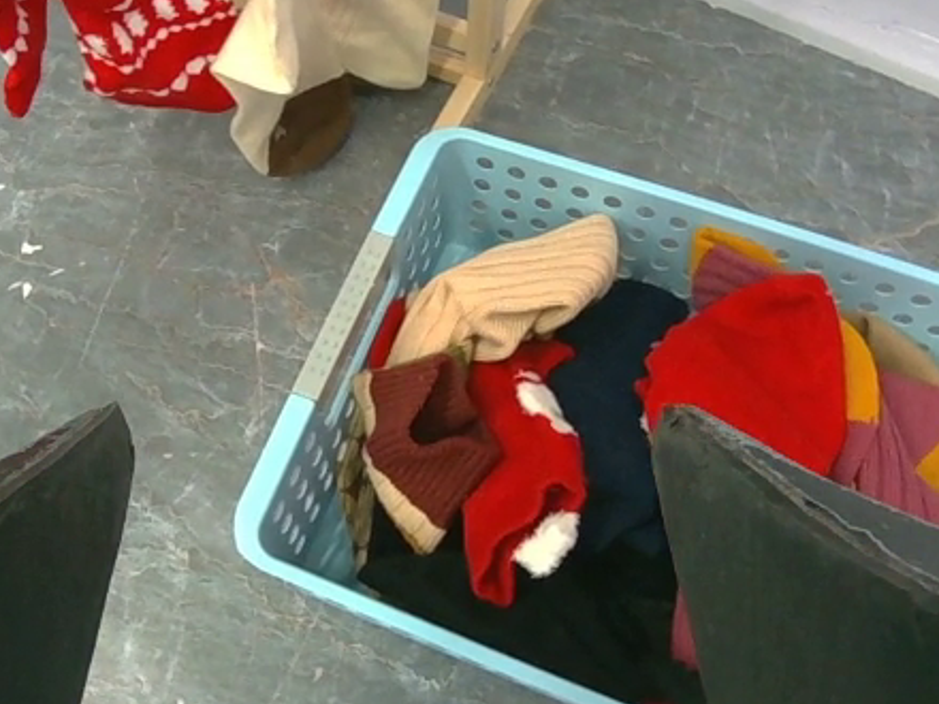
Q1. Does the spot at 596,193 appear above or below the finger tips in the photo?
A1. Above

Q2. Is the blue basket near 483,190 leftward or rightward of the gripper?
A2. Right

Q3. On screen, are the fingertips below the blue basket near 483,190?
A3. Yes

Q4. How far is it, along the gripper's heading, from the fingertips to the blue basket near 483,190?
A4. Around 0.238m

